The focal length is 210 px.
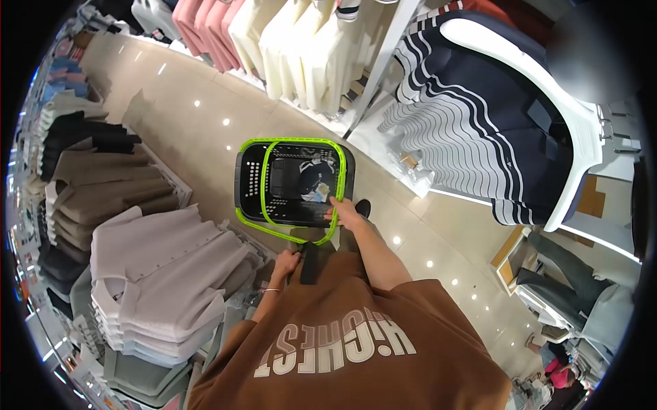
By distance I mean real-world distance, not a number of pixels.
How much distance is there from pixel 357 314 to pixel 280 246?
1.281m

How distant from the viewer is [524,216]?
35.2cm

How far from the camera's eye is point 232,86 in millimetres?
1245

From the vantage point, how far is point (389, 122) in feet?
2.253

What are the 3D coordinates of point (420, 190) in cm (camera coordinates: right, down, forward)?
(57.9, -11.8, 117.6)

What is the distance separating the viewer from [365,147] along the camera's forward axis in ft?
3.840

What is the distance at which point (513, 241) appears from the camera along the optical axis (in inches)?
51.13

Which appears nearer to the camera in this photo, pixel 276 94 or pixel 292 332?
pixel 292 332

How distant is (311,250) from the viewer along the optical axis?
576mm

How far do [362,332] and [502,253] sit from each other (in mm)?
1909

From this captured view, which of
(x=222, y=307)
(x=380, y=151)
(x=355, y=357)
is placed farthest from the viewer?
(x=380, y=151)

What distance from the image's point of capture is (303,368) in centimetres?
18.1

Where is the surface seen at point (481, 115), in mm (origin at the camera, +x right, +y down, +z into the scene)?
(333, -203, 321)

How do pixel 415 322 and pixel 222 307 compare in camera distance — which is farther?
pixel 222 307

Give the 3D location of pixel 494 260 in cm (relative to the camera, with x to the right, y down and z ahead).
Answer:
(147.2, 44.3, 134.3)

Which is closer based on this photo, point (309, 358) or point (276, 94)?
point (309, 358)

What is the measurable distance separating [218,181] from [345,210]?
114.4cm

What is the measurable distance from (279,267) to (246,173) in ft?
1.825

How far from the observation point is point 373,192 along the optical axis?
128.9 centimetres

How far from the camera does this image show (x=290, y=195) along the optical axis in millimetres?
1277

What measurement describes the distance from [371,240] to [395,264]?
4.18 inches

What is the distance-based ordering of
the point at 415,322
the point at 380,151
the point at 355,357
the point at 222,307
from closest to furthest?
1. the point at 355,357
2. the point at 415,322
3. the point at 222,307
4. the point at 380,151

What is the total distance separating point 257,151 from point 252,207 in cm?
30.5
